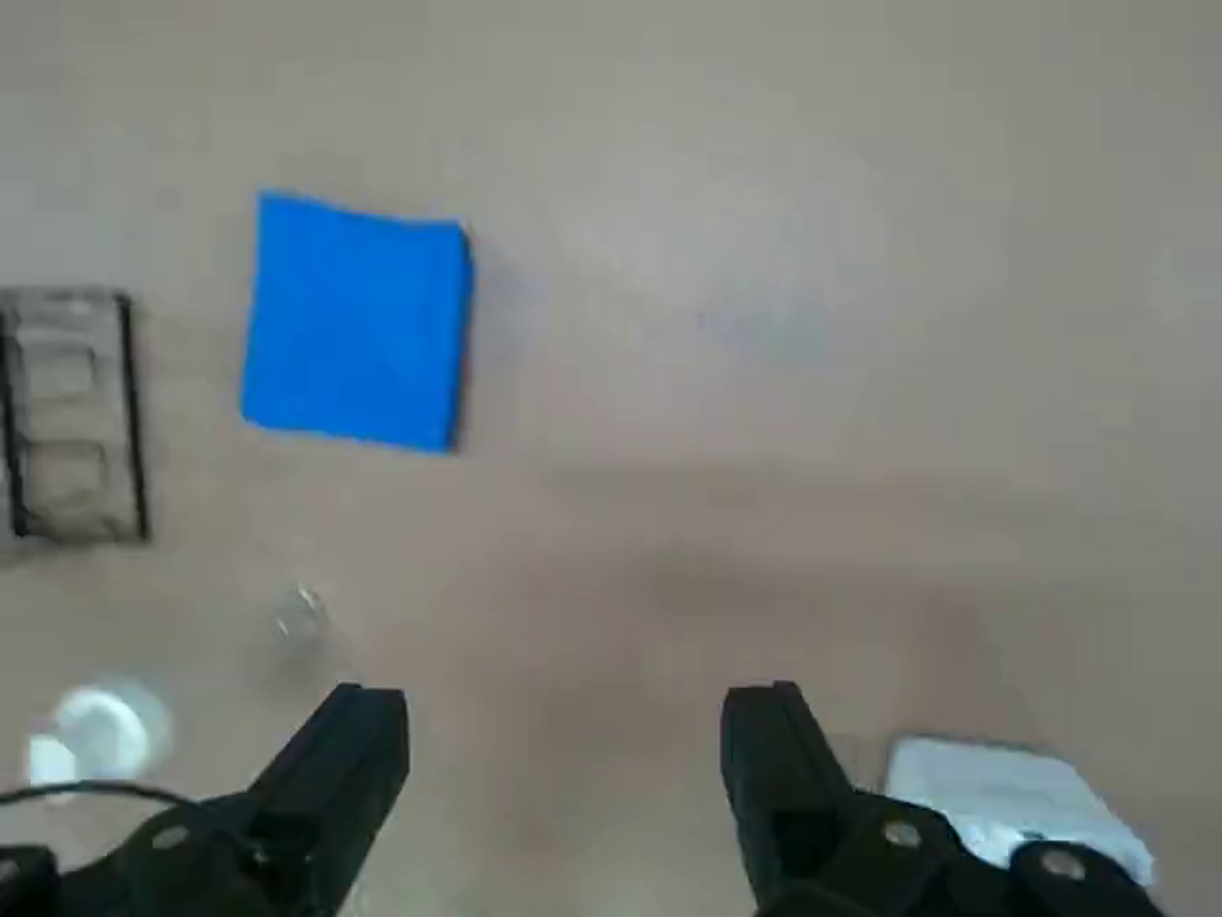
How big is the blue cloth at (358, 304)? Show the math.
True size ≈ 17.8 cm
Edge pixels: (340, 434), (371, 216)
Size in pixels = √((371 − 340)² + (434 − 216)²) = 220 px
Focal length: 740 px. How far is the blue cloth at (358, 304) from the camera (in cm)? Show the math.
Depth = focal length × true size / size in pixels = 740 × 17.8 / 220 = 59.9 cm
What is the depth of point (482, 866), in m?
0.690
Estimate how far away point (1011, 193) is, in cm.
54.4
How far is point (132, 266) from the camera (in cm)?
64.1
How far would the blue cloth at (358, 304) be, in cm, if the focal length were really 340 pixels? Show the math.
Depth = focal length × true size / size in pixels = 340 × 17.8 / 220 = 27.5 cm
